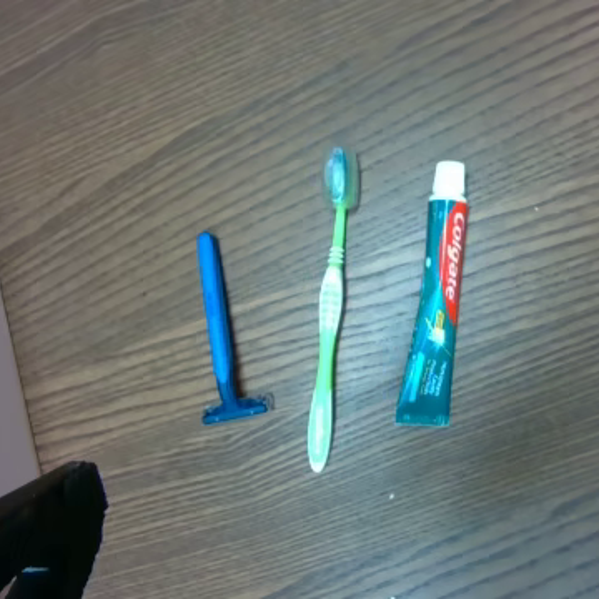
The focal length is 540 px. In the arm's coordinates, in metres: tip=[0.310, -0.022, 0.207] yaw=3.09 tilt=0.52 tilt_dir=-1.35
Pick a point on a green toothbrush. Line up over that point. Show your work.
Green toothbrush: at (343, 167)
Where the gripper would land: (411, 388)
Gap right in the picture ~ -0.037 m
Gap up in the picture ~ 0.124 m
Picture right, in the arm's axes = (cos(yaw), sin(yaw)) = (cos(3.09), sin(3.09)) = (-0.999, 0.052)
Picture up, in the arm's axes = (-sin(yaw), cos(yaw)) = (-0.052, -0.999)
Move = gap right * picture right + gap up * picture up = -0.037 * (-0.999, 0.052) + 0.124 * (-0.052, -0.999) = (0.031, -0.126) m
New position = tip + move = (0.310, -0.022) + (0.031, -0.126) = (0.341, -0.148) m
Length of the move = sqrt(0.031**2 + (-0.126)**2) = 0.130 m
Lined up before moving (within 0.02 m)? 0.130 >= 0.02, so no
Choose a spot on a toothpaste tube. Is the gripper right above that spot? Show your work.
Toothpaste tube: at (425, 400)
Where the gripper would land: (411, 388)
Gap right in the picture ~ 0.007 m
Gap up in the picture ~ -0.007 m
Picture right, in the arm's axes = (cos(yaw), sin(yaw)) = (cos(3.09), sin(3.09)) = (-0.999, 0.052)
Picture up, in the arm's axes = (-sin(yaw), cos(yaw)) = (-0.052, -0.999)
Move = gap right * picture right + gap up * picture up = 0.007 * (-0.999, 0.052) + (-0.007) * (-0.052, -0.999) = (-0.007, 0.007) m
New position = tip + move = (0.310, -0.022) + (-0.007, 0.007) = (0.303, -0.015) m
Length of the move = sqrt((-0.007)**2 + 0.007**2) = 0.010 m
Lined up (within 0.02 m)? 0.010 < 0.02, so yes
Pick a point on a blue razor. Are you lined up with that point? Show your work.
Blue razor: at (235, 406)
Where the gripper would land: (411, 388)
Gap right in the picture ~ -0.104 m
Gap up in the picture ~ -0.013 m
Picture right, in the arm's axes = (cos(yaw), sin(yaw)) = (cos(3.09), sin(3.09)) = (-0.999, 0.052)
Picture up, in the arm's axes = (-sin(yaw), cos(yaw)) = (-0.052, -0.999)
Move = gap right * picture right + gap up * picture up = -0.104 * (-0.999, 0.052) + (-0.013) * (-0.052, -0.999) = (0.105, 0.008) m
New position = tip + move = (0.310, -0.022) + (0.105, 0.008) = (0.415, -0.014) m
Length of the move = sqrt(0.105**2 + 0.008**2) = 0.105 m
Lined up (within 0.02 m)? 0.105 >= 0.02, so no
